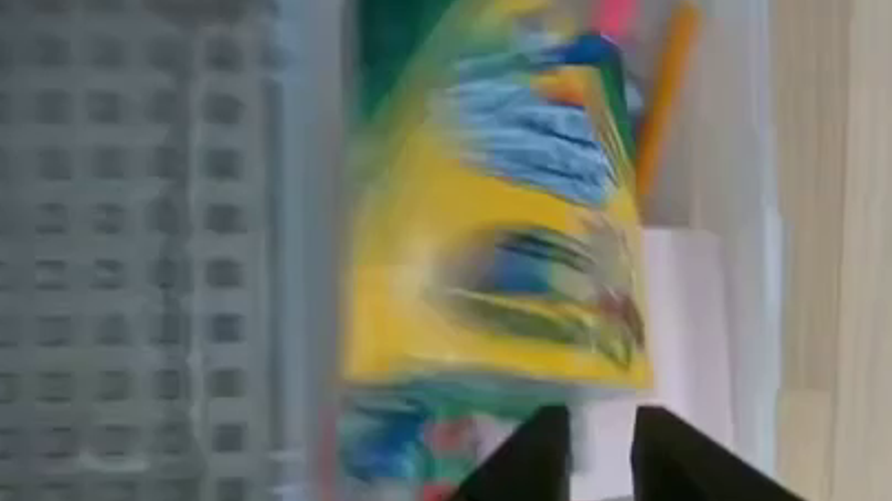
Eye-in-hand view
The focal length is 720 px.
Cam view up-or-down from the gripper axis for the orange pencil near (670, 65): up
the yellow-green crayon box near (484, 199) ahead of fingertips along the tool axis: 0.078 metres
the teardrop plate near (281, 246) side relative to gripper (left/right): can't see any teardrop plate
